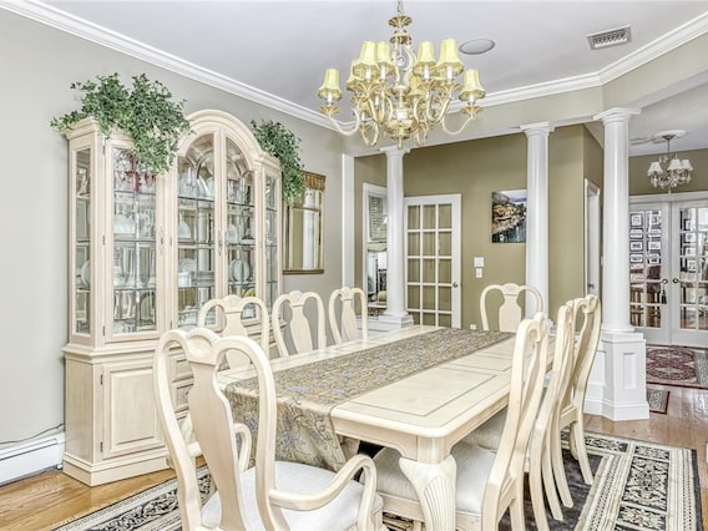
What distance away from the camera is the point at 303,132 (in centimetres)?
474

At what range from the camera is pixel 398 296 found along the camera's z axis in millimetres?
5014

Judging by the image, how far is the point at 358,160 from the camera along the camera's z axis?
552cm

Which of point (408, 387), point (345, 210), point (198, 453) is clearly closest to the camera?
point (198, 453)

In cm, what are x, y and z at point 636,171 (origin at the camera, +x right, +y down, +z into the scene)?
(410, -137, 689)

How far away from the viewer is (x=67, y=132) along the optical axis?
2.87 metres

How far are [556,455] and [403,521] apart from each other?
841 millimetres

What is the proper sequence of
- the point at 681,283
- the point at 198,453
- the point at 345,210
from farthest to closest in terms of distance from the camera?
the point at 681,283 → the point at 345,210 → the point at 198,453

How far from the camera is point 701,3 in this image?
2.68 m

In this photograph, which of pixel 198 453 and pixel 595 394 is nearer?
pixel 198 453

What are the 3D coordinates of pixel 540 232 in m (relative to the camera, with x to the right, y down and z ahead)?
(1.63, -0.29, 4.16)

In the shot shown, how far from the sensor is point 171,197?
304 centimetres

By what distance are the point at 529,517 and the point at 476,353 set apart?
31.7 inches

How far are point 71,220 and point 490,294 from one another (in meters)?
4.32

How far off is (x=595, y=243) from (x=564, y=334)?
4481mm

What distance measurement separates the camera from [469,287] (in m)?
5.73

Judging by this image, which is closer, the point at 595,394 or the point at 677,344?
the point at 595,394

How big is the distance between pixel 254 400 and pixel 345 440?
39 centimetres

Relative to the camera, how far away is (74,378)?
281cm

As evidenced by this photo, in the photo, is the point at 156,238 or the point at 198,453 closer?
the point at 198,453

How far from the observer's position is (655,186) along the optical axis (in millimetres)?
6345

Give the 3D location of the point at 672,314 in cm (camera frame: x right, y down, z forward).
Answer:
(449, 69, 668)

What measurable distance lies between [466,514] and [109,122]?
104 inches
